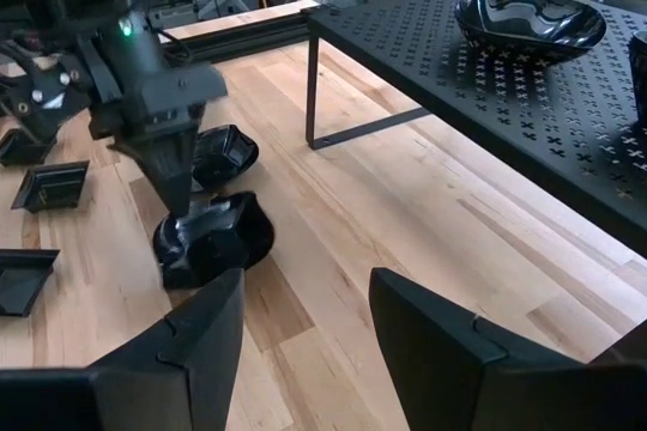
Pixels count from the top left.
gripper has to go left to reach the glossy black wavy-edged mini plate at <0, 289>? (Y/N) Y
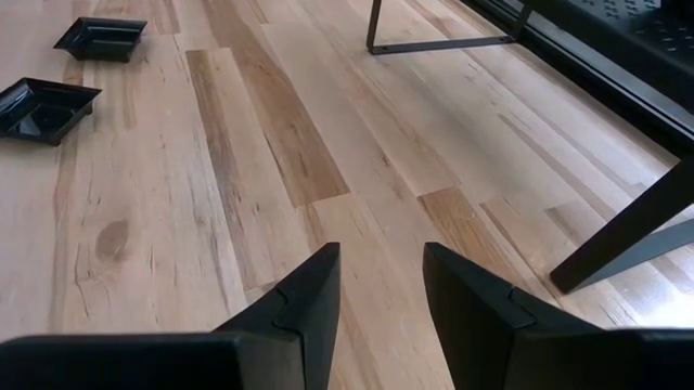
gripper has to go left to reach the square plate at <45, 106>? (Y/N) Y
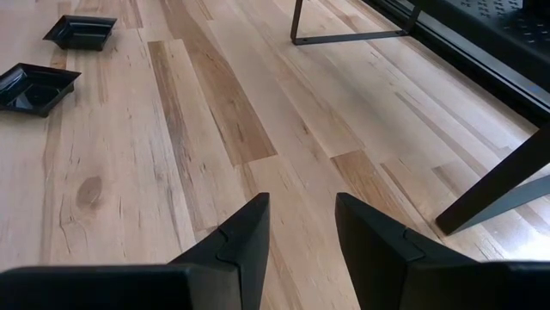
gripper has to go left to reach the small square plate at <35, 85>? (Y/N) Y
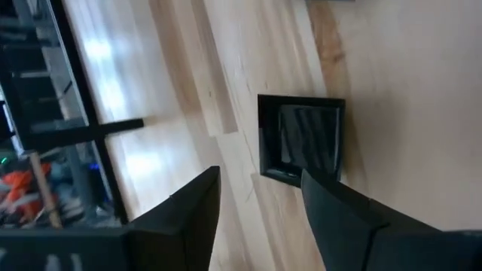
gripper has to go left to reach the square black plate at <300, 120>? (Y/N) N
